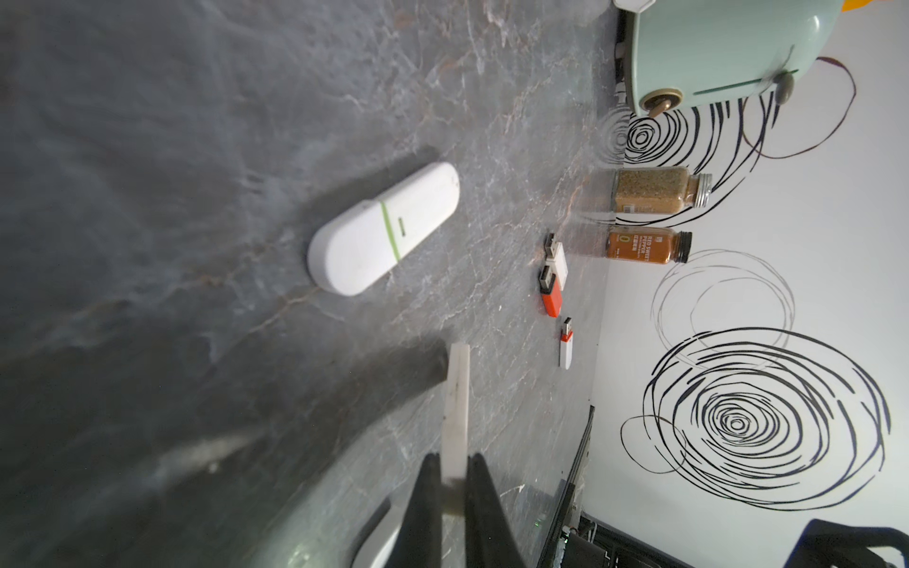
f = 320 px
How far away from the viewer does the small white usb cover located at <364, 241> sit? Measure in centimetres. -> roughly 7.8 centimetres
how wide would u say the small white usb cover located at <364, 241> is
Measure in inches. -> roughly 0.7 inches
